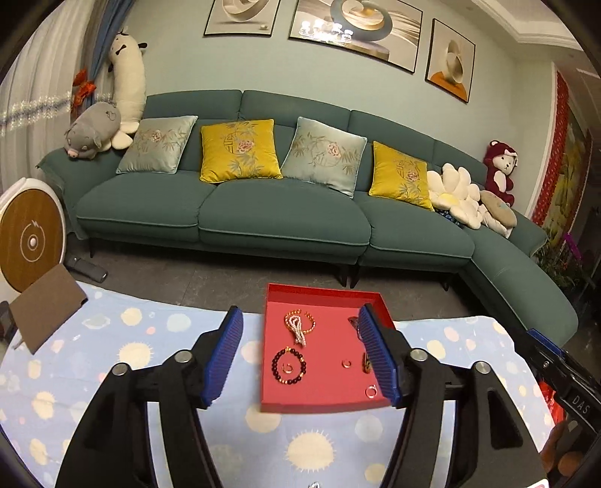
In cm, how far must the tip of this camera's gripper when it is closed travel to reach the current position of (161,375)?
8.4

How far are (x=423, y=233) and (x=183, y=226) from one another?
105.2 centimetres

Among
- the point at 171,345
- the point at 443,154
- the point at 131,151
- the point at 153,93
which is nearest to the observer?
the point at 171,345

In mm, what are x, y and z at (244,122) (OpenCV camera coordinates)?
(-321, -733, 1136)

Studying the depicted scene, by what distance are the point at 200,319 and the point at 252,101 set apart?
1.35 metres

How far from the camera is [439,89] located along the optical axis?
1274 millimetres

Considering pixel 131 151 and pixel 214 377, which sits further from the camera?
pixel 131 151

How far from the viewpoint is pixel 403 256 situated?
3.228ft

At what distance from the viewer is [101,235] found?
0.79 metres

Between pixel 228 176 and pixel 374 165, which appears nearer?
pixel 228 176

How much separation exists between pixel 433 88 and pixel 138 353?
2.20 metres

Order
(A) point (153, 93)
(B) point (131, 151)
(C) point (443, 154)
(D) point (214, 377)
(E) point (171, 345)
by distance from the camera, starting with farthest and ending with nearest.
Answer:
(C) point (443, 154)
(A) point (153, 93)
(B) point (131, 151)
(E) point (171, 345)
(D) point (214, 377)

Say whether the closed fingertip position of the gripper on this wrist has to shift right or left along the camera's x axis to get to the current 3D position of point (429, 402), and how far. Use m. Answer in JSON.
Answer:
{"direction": "right", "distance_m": 0.039}

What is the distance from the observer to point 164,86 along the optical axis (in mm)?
1113

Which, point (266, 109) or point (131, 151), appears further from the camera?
point (266, 109)

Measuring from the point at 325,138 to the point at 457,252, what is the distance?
0.94m

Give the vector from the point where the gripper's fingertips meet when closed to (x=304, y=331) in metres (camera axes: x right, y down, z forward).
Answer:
(0.004, 0.110, 0.282)

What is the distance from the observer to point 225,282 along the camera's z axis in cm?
104.0

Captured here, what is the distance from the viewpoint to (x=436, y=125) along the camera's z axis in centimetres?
142.5

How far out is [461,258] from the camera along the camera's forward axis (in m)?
1.04

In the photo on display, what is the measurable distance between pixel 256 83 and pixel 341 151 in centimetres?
76.9

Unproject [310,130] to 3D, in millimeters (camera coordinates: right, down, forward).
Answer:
(50, -689, 1184)

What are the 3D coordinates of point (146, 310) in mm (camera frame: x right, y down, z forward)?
(-299, 112, 367)

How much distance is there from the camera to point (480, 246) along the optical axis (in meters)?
1.04

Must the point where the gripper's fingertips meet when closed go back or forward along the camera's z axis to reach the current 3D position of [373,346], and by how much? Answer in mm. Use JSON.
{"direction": "back", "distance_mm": 35}

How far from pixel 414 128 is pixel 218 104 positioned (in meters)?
1.40

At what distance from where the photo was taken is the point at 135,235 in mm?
807
